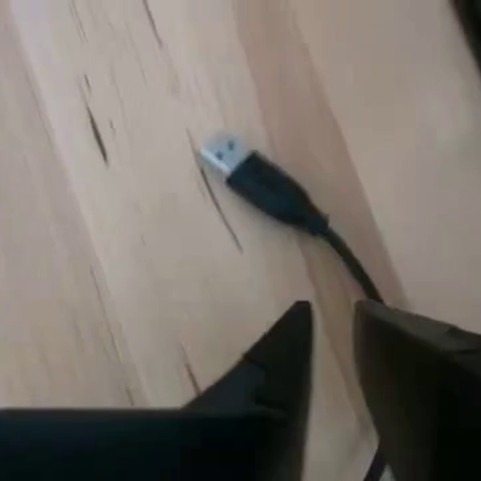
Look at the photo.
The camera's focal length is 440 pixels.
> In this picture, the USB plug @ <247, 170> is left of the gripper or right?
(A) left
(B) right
(A)
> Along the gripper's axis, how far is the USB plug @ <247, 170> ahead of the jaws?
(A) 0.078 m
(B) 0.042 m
(B)
